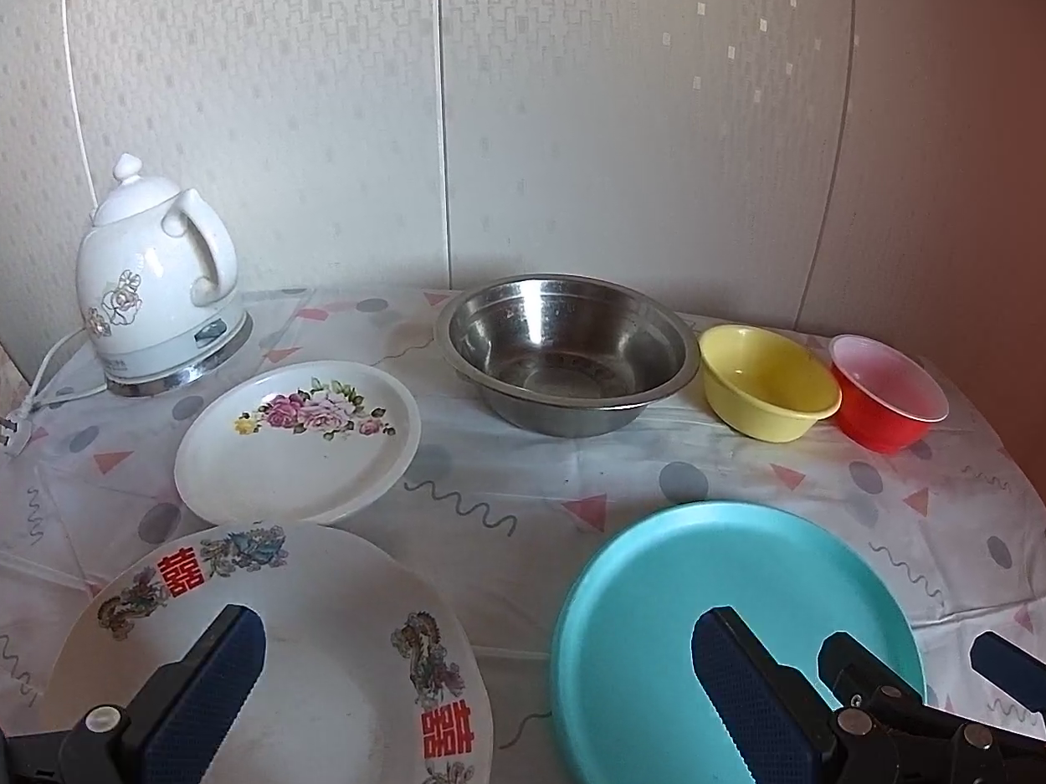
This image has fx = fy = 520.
### Gust hitting the white ceramic kettle on its outward-facing side: would it move left or right in the photo?
right

### If this photo were rotated 90 degrees counterclockwise, would the smaller floral plate at (298, 443) end up nearer the top or bottom?
bottom

